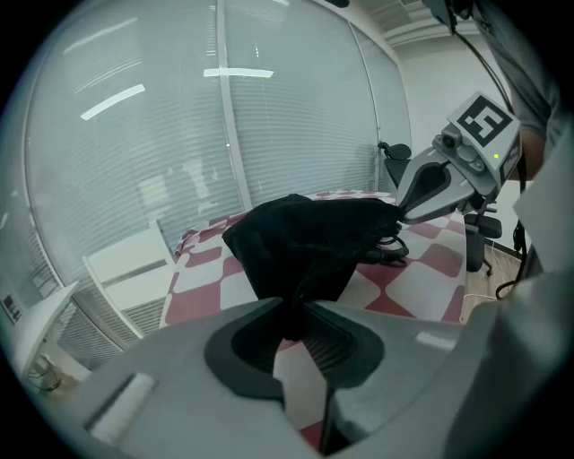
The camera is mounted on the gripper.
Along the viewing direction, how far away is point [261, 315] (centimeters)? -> 7.2 centimeters.
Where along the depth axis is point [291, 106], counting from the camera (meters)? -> Somewhere near 0.491 meters.
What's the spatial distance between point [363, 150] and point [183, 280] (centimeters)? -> Roughly 114.0 centimeters.
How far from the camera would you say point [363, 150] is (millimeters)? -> I'd say 799 millimeters.
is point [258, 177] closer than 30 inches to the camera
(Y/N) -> Y
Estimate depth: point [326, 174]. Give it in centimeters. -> About 70.2 centimeters.
